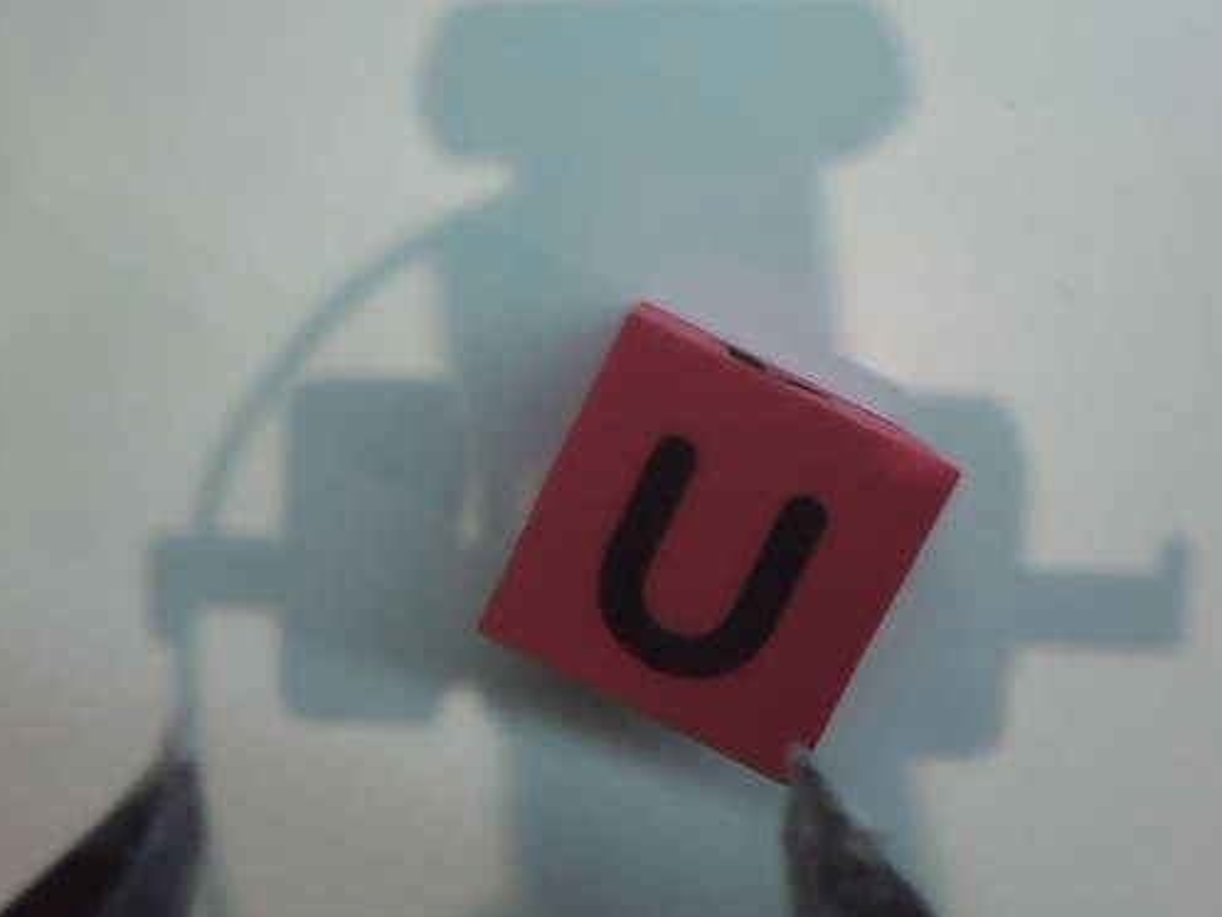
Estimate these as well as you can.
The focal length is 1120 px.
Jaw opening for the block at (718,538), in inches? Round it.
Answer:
2in
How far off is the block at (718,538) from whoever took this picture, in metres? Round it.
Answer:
0.16m
